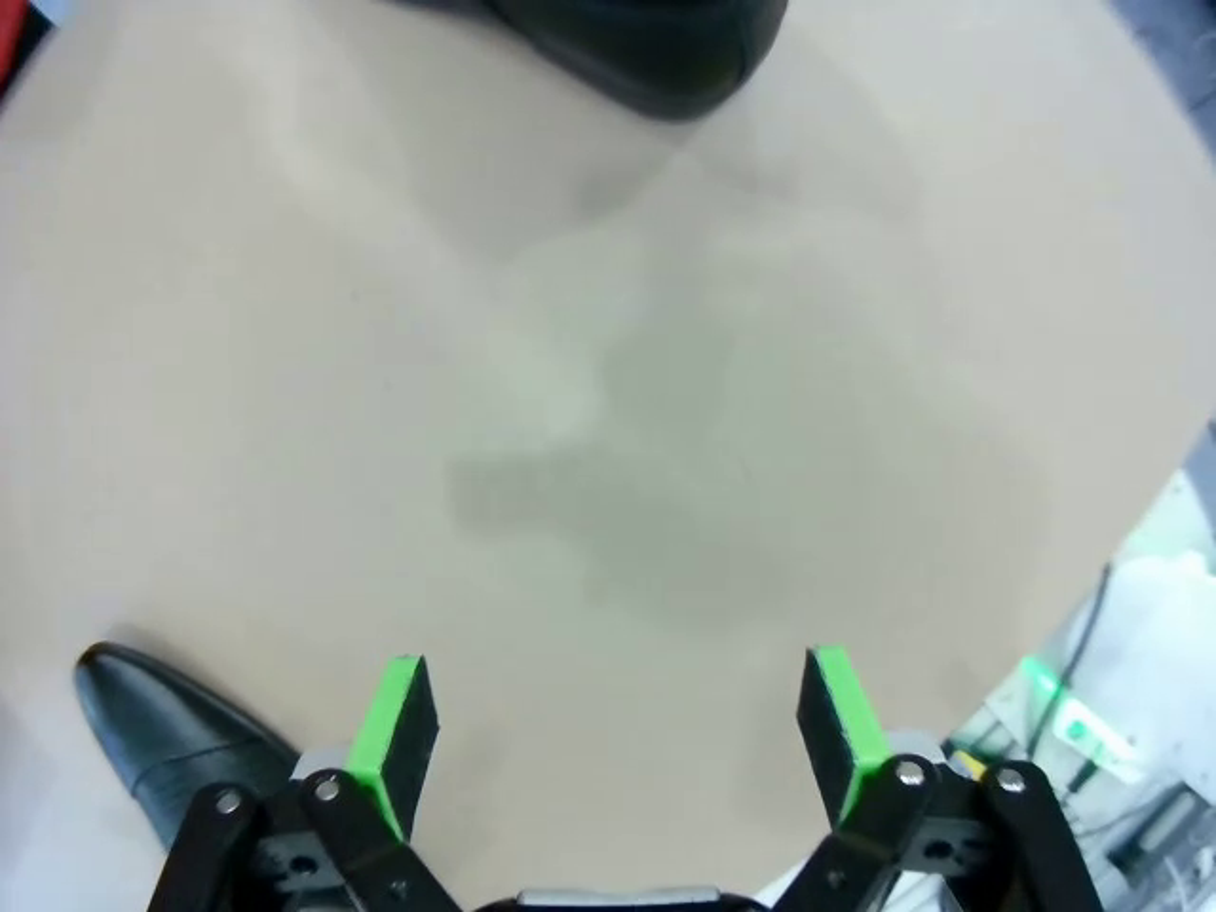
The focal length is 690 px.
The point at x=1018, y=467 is 0.0 centimetres above the table.
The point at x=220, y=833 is 19.7 centimetres above the table.
